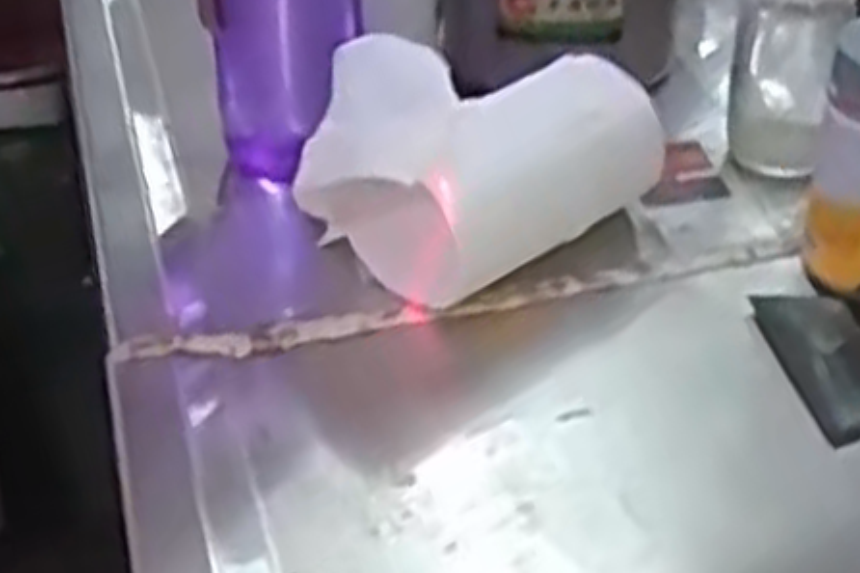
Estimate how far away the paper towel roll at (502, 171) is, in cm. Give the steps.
Opposite edges: (295, 173), (662, 171)
Physical size ≈ 15.9 cm
Size in pixels = √((662 - 295)² + (173 - 171)²) = 367 px
Focal length ≈ 1440 px
Distance = focal length · physical size / size in pixels = 1440 · 15.9 / 367 = 62.4 cm
